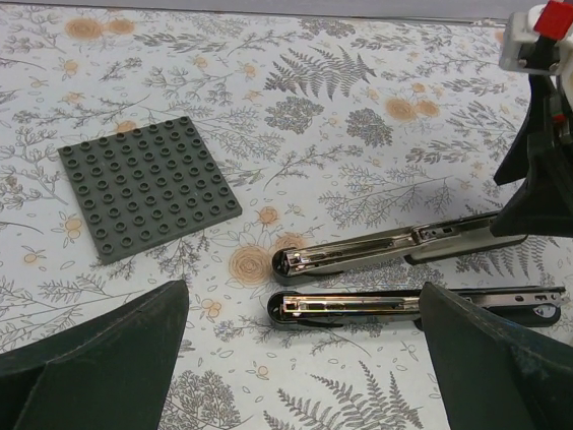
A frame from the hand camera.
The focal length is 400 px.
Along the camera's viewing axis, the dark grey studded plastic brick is 364 mm out.
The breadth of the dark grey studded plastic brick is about 124 mm.
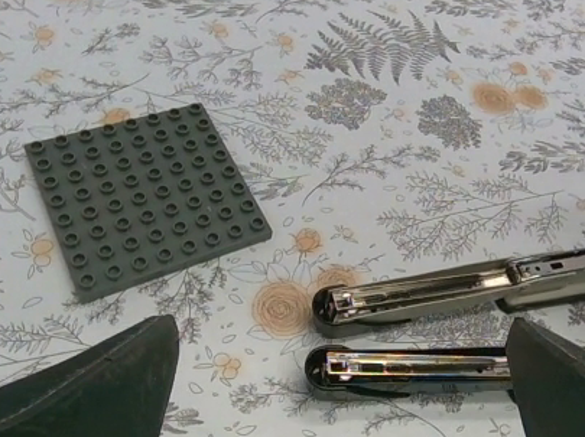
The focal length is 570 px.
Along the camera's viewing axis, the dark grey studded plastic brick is 375 mm out.
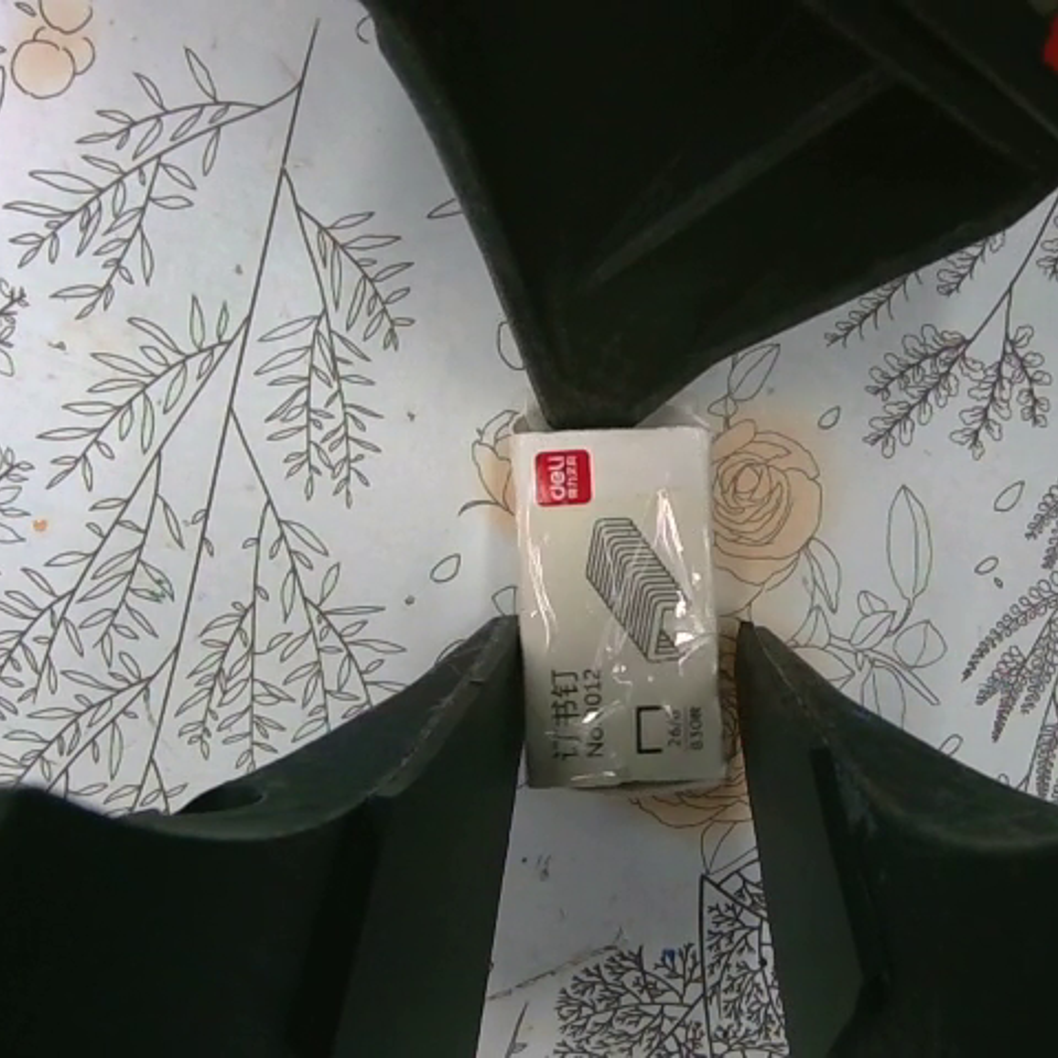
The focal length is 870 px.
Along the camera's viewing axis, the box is 131 mm out.
